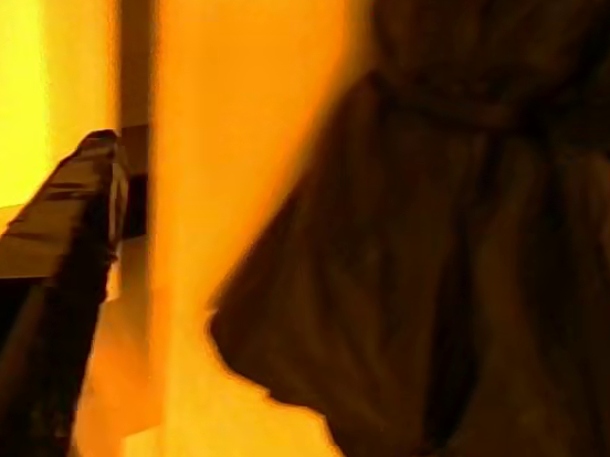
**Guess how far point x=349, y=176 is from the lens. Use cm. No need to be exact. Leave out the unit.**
22

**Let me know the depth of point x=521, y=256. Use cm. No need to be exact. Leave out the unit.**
19

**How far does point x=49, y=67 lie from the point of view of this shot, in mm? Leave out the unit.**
300

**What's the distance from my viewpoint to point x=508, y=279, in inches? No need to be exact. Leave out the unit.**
8

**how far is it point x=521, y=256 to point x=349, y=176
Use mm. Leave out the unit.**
56

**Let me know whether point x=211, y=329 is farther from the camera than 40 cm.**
No.

